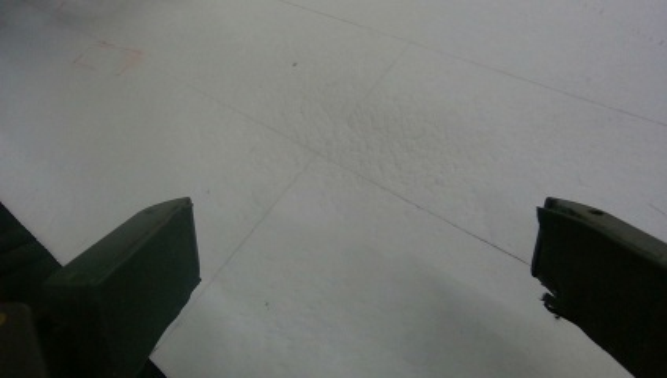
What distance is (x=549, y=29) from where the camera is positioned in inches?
7.70

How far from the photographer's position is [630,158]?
0.150 metres

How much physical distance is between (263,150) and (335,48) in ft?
0.270

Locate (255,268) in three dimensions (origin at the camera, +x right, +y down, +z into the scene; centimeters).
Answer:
(-3.3, 3.4, 14.4)

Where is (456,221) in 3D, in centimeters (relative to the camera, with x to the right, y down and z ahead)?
(5.2, 1.4, 14.4)

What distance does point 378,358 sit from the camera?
12.2 centimetres

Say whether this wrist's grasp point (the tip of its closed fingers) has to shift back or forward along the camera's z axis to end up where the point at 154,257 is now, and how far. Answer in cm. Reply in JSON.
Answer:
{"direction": "back", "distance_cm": 4.2}

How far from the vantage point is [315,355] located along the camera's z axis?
0.125 m

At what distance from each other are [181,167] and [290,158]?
57 mm

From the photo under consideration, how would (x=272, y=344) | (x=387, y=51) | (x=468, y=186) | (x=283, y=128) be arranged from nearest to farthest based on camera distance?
(x=272, y=344) → (x=468, y=186) → (x=283, y=128) → (x=387, y=51)

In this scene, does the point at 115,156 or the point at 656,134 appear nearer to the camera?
the point at 656,134

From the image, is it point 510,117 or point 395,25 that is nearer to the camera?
point 510,117

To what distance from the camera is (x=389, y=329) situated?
0.127m

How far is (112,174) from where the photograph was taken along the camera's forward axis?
0.178 meters

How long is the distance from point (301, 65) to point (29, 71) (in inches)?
7.49

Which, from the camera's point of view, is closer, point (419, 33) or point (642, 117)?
point (642, 117)

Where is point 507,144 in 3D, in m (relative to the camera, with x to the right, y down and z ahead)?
(0.082, -0.021, 0.160)

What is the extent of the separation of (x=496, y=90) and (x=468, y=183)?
0.060 metres

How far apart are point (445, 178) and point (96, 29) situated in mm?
268

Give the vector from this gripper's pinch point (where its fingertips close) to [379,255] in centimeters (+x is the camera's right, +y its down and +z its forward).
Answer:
(1.0, 2.1, 2.8)

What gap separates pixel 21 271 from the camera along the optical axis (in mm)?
152

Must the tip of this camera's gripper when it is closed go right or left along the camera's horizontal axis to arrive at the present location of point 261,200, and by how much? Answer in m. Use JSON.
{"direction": "left", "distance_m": 0.042}

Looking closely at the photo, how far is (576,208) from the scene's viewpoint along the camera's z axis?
8.0cm

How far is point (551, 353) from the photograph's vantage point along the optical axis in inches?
4.61

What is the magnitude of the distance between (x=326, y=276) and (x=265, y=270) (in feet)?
0.086

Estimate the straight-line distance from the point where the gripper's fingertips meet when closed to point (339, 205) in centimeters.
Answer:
4.2

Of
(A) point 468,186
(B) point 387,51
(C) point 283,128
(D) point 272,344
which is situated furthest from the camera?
(B) point 387,51
